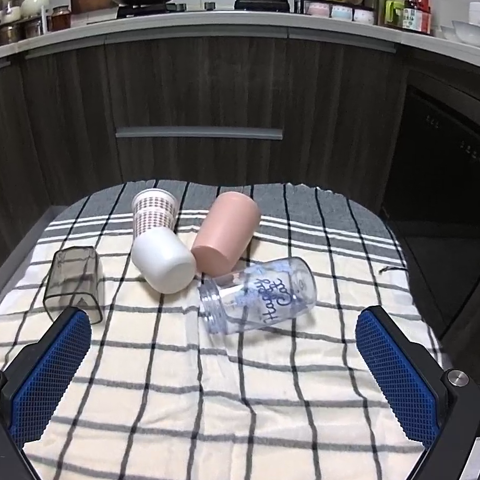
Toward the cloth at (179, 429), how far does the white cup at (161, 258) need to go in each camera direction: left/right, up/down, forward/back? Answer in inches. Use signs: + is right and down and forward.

[1.3, 5.8, -5.0]

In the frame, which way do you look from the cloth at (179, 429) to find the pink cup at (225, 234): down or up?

up

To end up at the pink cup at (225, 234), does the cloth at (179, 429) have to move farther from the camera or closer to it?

farther

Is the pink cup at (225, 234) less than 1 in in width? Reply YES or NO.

NO

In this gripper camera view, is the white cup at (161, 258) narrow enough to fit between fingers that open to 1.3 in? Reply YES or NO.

NO

